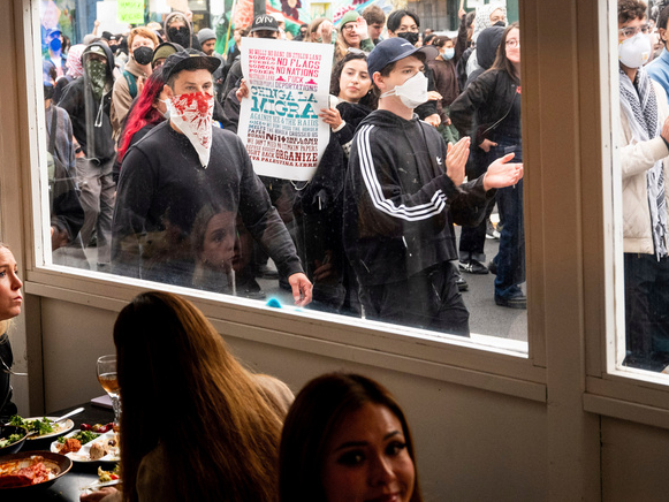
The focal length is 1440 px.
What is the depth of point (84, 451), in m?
3.490
